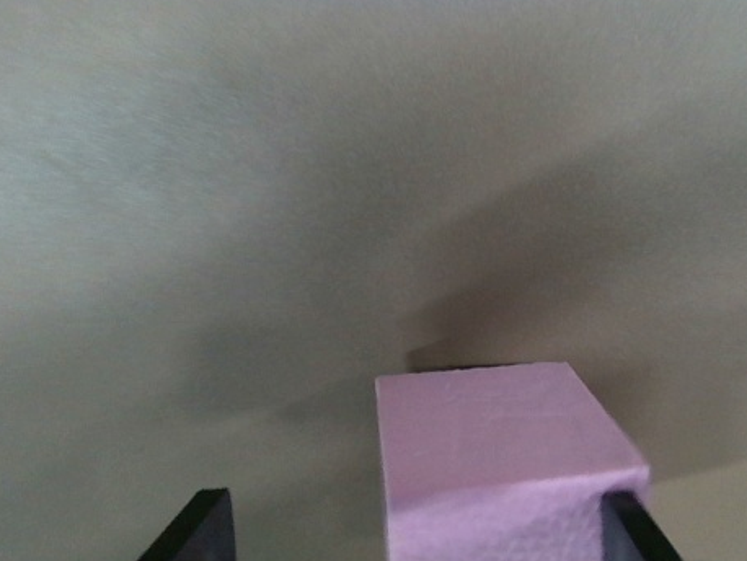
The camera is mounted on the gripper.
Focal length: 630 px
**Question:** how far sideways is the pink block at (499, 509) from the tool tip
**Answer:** 1.9 cm right.

